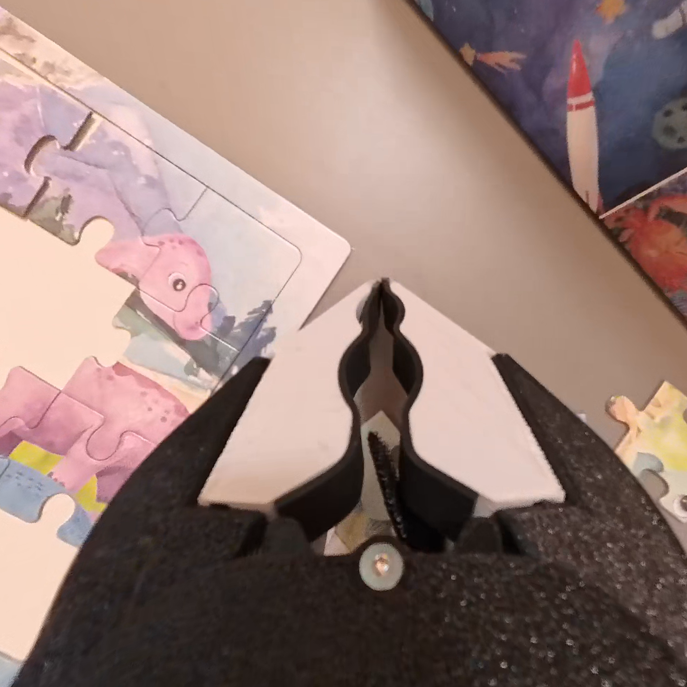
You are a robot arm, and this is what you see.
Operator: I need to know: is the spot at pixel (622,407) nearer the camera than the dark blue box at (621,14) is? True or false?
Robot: false
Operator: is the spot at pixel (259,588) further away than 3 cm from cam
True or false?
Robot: true
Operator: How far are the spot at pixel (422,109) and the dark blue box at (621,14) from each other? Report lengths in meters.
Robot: 0.072 m
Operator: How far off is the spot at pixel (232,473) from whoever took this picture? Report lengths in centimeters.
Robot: 7.2 cm
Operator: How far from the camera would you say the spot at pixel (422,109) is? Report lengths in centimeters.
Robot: 15.1 cm
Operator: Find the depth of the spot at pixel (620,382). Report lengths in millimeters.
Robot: 156 mm
